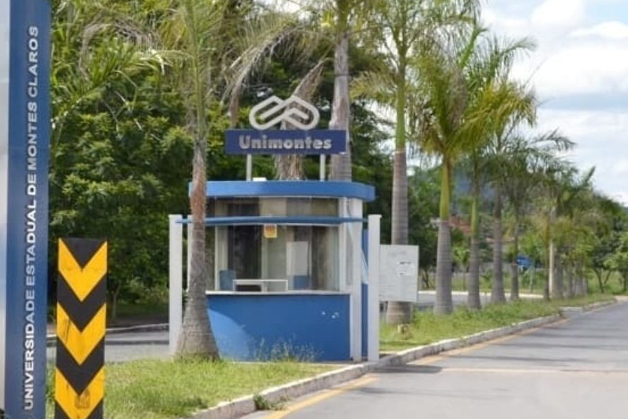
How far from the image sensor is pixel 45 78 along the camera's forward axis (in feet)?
34.6

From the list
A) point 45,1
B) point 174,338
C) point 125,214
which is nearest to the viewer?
point 45,1

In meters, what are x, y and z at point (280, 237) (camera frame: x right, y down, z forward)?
(-0.50, 0.43, 22.99)

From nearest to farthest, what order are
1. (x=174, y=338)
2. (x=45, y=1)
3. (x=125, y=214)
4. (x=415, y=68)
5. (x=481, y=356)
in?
(x=45, y=1) → (x=174, y=338) → (x=481, y=356) → (x=415, y=68) → (x=125, y=214)

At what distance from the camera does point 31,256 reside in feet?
33.7

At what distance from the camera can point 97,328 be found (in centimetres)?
999

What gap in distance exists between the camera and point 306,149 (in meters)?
22.7

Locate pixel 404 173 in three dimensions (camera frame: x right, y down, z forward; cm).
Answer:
(186, -74, 3149)

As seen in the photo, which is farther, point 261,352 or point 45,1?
point 261,352

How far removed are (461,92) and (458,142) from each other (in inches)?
72.6

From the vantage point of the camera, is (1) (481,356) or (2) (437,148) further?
(2) (437,148)

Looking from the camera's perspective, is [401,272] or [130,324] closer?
[401,272]

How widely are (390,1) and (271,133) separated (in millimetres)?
7162

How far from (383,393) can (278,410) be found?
2.44 m

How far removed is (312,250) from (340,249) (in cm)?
42

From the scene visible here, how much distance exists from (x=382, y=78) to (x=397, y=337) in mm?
5966

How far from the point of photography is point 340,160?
2856 cm

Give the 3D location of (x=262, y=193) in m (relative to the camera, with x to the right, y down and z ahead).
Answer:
(-0.76, -0.24, 22.57)

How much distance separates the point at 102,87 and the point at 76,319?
22.9 feet

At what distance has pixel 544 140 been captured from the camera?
4996cm

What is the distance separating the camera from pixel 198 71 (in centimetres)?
1926

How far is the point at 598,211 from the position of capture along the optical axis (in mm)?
70640

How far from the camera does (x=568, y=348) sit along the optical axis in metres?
30.1
